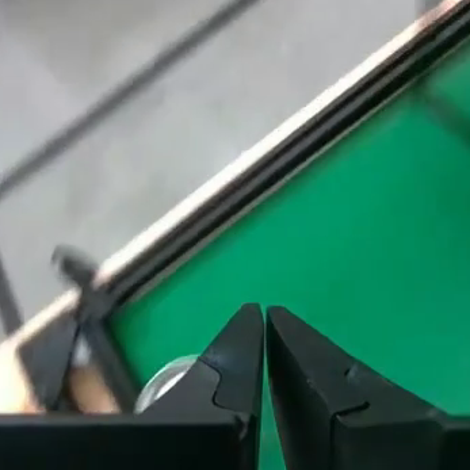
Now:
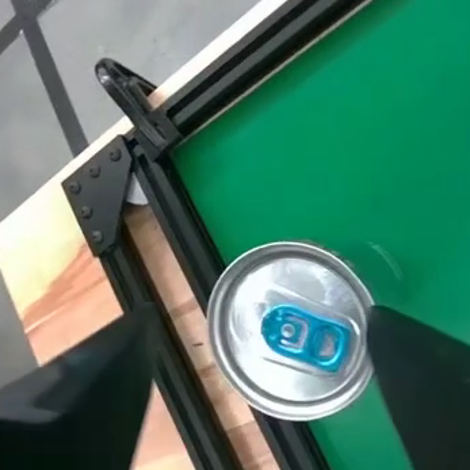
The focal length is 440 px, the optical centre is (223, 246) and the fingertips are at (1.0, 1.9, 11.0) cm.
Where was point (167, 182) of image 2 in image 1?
[106, 342]
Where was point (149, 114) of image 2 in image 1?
[94, 289]
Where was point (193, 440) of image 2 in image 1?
out of view
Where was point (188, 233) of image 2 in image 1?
[122, 384]
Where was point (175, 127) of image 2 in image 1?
[112, 299]
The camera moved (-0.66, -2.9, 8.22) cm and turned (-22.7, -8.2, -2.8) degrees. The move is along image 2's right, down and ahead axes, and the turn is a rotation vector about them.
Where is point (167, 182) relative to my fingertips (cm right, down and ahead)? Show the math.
Match in image 1: (106, 342)
Lens distortion: small
With the camera's turn undone = (106, 342) rotated by (22.7, 8.2, 2.8) degrees = (172, 161)
Parallax in y = 161 - 182 = -21 px
Pixels from centre = 161 - 246 = -85 px
Depth = (focal length * move down - pixels from centre * move ahead) / parallax = (440 * (-2.9) - (-85) * 8.22) / (-21) = (-1276 - (-698.7)) / (-21) = -577.3 / (-21) = 27.5 cm
Right of the camera = (x - centre x) * depth / focal length = (167 - 223) * 27.5 / 440 = -3.5 cm
Down from the camera = (y - centre y) * depth / focal length = (182 - 246) * 27.5 / 440 = -4.0 cm
From the fingertips = (right, down, depth) - fingertips = (-3.5, -4.0, 27.5) - (1.0, 1.9, 11.0) = (-4.5, -5.9, 16.5) cm
Between the fingers? no
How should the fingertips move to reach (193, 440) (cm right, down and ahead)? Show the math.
Match in image 1: out of view, so can't triangulate
Depth by eye ≈ 27.2 cm
Right of the camera = (x - centre x) * depth / focal length = (193 - 223) * 27.2 / 440 = -1.9 cm
Down from the camera = (y - centre y) * depth / focal length = (440 - 246) * 27.2 / 440 = 12.0 cm
From the fingertips = (right, down, depth) - fingertips = (-1.9, 12.0, 27.2) - (1.0, 1.9, 11.0) = (-2.9, 10.1, 16.2) cm
Between the fingers? no
